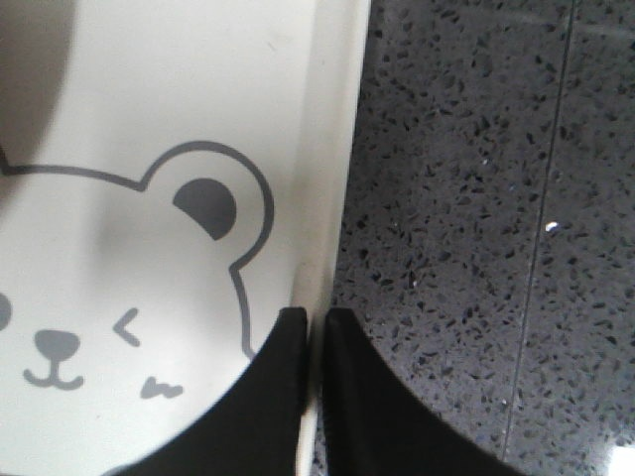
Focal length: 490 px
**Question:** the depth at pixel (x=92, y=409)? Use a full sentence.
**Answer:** Looking through the camera, pixel (x=92, y=409) is about 5 inches away.

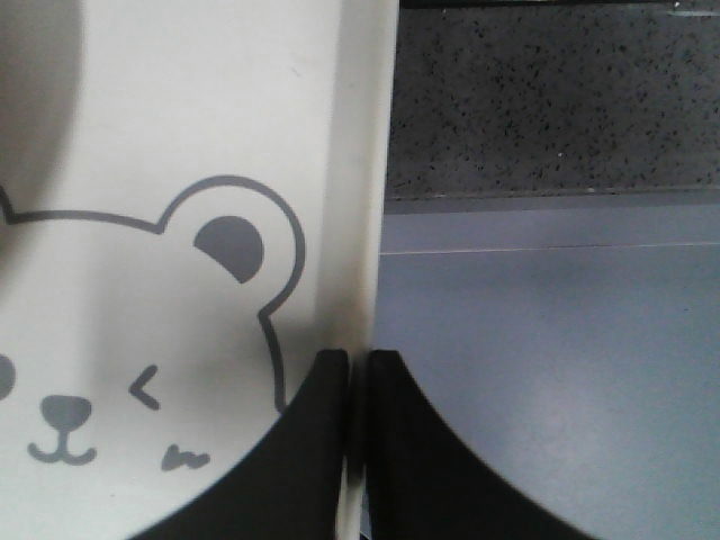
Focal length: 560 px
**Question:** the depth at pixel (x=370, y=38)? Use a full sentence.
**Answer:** Looking through the camera, pixel (x=370, y=38) is about 6 inches away.

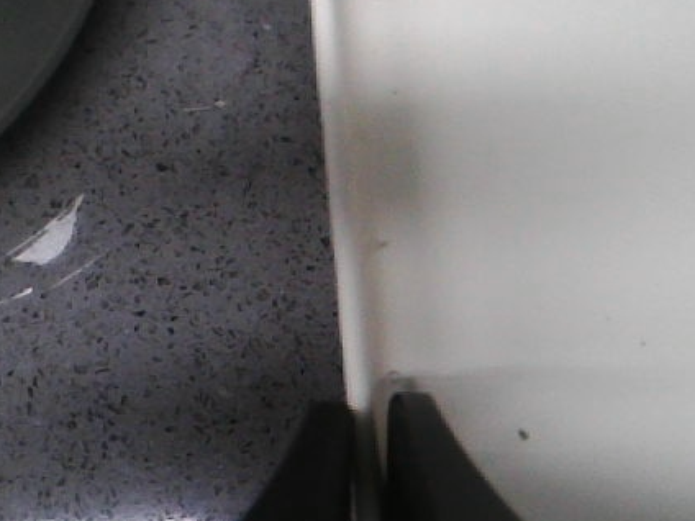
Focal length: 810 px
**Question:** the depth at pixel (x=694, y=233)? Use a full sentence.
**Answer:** Looking through the camera, pixel (x=694, y=233) is about 6 inches away.

